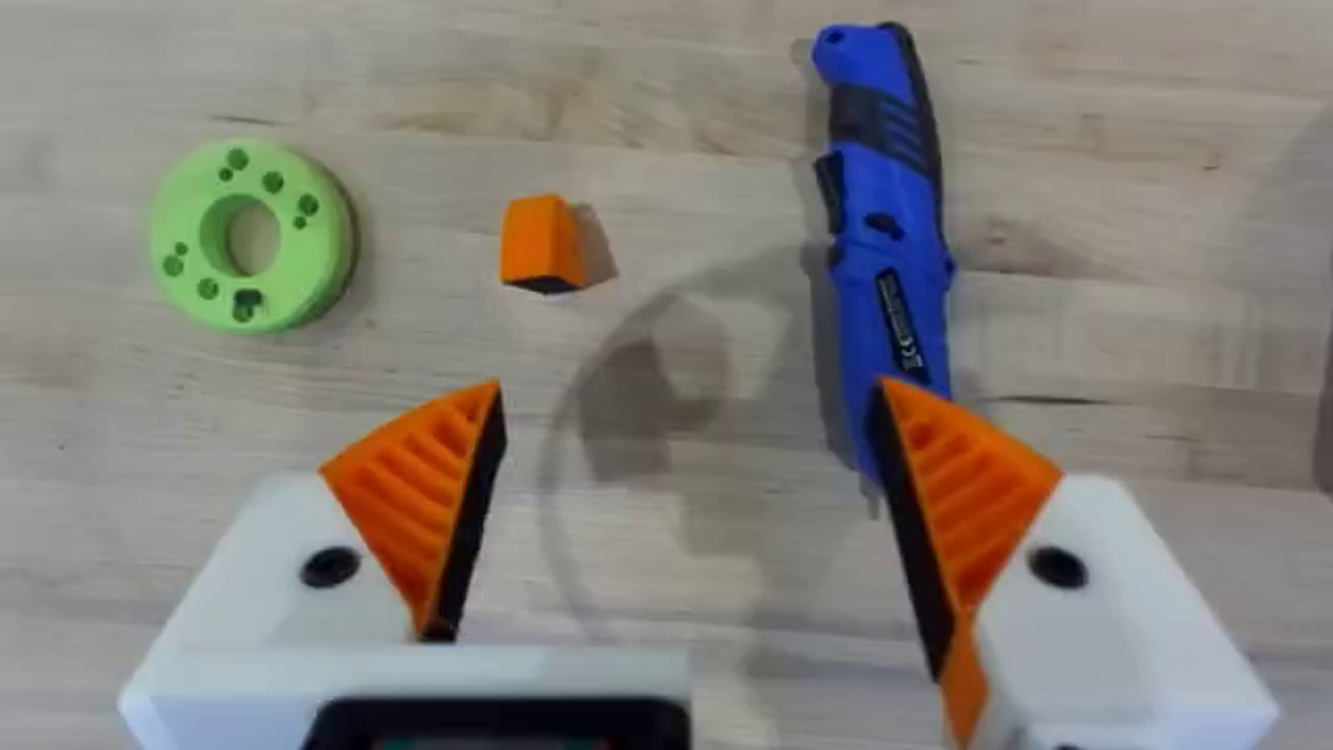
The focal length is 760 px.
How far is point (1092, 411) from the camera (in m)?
0.365
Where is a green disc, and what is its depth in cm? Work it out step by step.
Pixel: (242, 173)
Opposite edges: (151, 235), (350, 235)
Span in pixels = 350 - 151 = 199 px
True span: about 9.0 cm
Depth = focal length * true span / span in pixels = 760 * 9.0 / 199 = 34.4 cm
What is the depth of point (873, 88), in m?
0.325
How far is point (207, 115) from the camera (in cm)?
36.7
